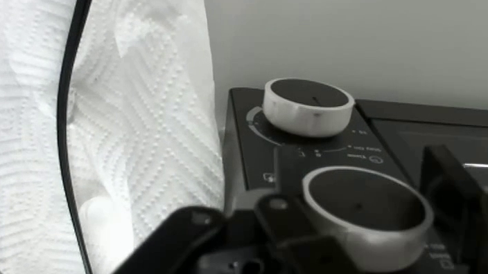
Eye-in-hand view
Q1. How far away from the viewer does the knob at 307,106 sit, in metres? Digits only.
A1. 0.221

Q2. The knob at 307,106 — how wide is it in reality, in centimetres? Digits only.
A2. 4.0

